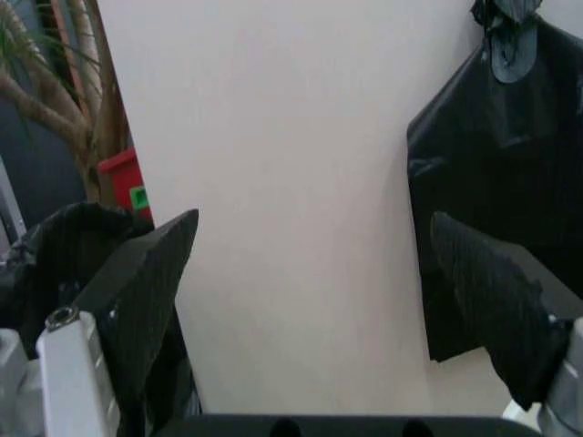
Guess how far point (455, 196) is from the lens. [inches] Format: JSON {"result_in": 16.9}
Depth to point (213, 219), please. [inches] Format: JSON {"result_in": 19.8}
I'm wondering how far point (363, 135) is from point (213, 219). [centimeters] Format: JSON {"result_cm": 26.8}
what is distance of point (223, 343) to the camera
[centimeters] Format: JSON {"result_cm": 54.5}
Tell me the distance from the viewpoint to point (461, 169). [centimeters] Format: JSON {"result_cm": 42.4}
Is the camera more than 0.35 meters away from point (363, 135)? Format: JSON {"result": true}
